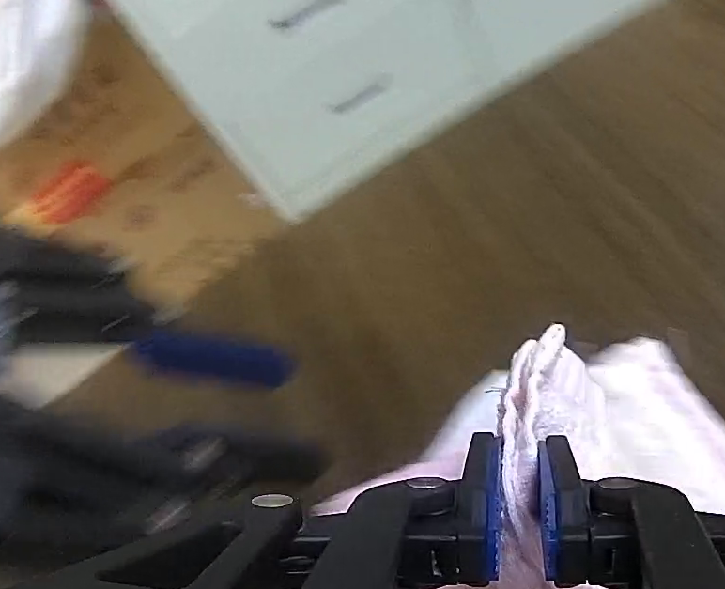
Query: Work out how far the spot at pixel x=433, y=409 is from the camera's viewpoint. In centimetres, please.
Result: 25.1 centimetres.
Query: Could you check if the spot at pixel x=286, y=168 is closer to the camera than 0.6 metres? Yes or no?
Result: No.
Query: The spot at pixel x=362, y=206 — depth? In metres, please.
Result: 0.330 metres.
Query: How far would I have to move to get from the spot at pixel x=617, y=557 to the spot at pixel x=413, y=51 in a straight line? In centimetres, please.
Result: 103.8 centimetres.
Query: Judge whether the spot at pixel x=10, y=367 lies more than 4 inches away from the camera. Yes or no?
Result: Yes.
